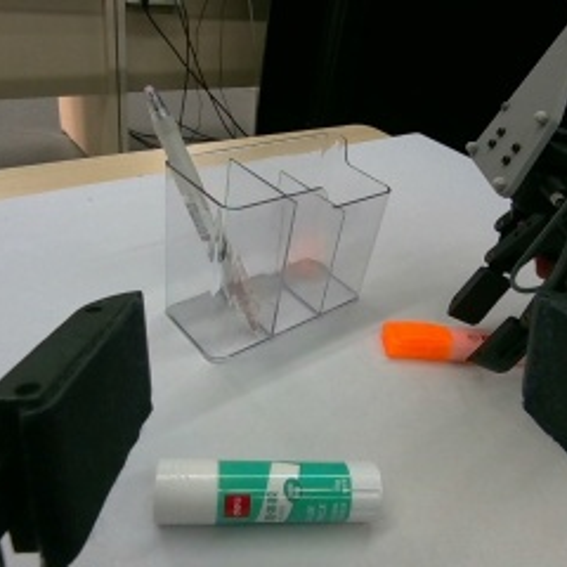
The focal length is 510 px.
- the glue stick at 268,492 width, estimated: 2.5 centimetres.
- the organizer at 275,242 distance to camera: 26.9 centimetres.
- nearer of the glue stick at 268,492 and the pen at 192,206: The glue stick.
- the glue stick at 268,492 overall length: 9.5 centimetres.
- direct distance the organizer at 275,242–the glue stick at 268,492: 12.3 centimetres.
